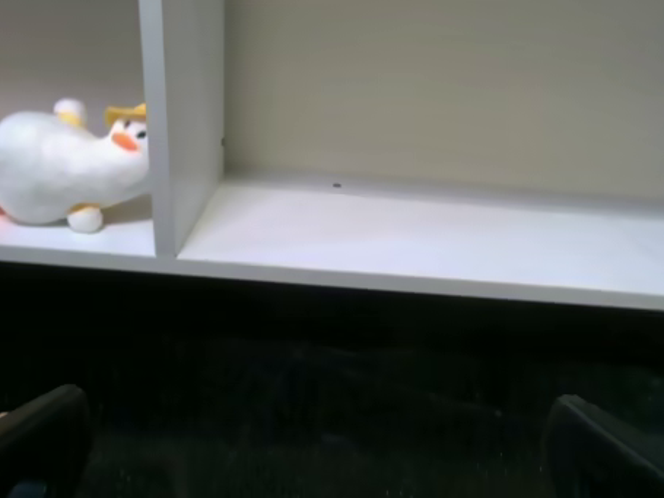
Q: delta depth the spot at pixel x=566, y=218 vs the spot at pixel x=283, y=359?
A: By about 6.8 cm.
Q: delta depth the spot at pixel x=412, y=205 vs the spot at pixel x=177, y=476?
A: By about 16.3 cm.
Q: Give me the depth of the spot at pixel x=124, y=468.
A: It's 29.8 cm away.
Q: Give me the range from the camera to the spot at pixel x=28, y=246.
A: The spot at pixel x=28, y=246 sits about 34.2 cm away.
